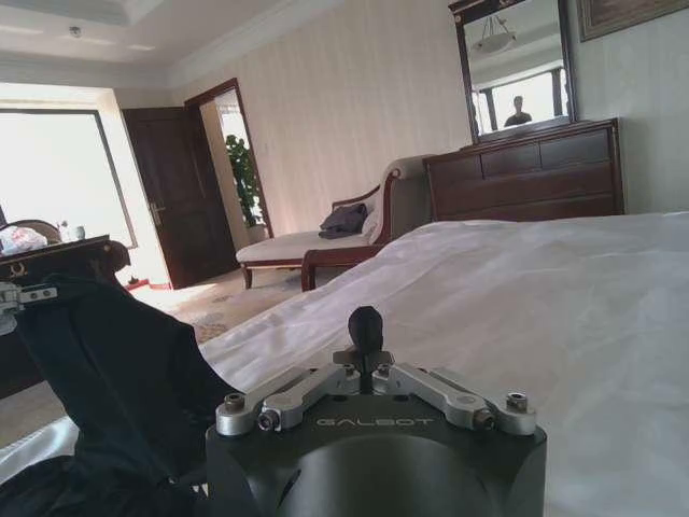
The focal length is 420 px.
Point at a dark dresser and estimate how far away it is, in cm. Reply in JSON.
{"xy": [558, 172], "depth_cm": 251.7}
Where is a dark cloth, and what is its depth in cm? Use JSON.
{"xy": [346, 221], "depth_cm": 340.6}
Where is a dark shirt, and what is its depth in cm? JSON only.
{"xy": [518, 119], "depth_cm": 296.6}
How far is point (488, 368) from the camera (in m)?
0.480
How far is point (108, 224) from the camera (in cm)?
518.6
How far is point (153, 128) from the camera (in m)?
4.642
